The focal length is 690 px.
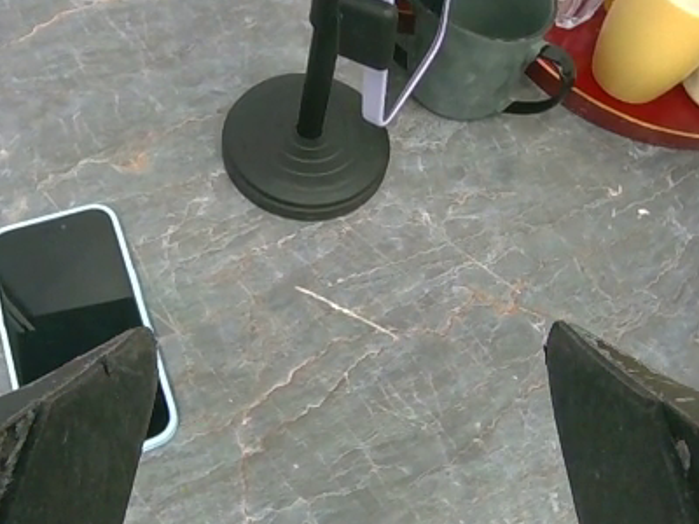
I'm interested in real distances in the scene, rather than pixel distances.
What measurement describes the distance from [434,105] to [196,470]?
28.8 centimetres

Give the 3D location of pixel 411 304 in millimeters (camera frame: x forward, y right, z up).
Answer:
(426, 39, -27)

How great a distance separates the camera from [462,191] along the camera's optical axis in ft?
1.541

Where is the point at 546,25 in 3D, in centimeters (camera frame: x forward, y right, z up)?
(43.1, 12.5, 15.0)

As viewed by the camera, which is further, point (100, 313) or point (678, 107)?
point (678, 107)

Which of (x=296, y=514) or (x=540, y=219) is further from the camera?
(x=540, y=219)

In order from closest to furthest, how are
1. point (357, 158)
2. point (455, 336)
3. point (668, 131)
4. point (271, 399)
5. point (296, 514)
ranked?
point (296, 514) → point (271, 399) → point (455, 336) → point (357, 158) → point (668, 131)

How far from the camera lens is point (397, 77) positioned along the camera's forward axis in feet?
1.103

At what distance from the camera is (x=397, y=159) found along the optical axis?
473 millimetres

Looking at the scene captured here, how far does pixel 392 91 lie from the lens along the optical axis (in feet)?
1.114

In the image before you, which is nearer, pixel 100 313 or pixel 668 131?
pixel 100 313

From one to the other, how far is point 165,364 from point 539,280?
240mm

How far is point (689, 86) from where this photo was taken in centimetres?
52.8

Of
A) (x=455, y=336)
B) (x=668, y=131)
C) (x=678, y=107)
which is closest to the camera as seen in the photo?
(x=455, y=336)

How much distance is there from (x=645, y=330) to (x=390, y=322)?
6.66 inches

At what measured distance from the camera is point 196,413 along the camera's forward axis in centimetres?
37.8

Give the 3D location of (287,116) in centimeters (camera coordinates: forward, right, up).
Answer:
(45.2, -4.1, 9.6)

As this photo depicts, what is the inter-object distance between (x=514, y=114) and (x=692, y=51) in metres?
0.126

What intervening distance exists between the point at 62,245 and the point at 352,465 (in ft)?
0.683

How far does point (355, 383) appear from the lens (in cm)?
39.9

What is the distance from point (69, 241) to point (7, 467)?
1.102 ft

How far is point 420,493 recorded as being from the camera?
1.233 feet

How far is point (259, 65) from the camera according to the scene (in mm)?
493
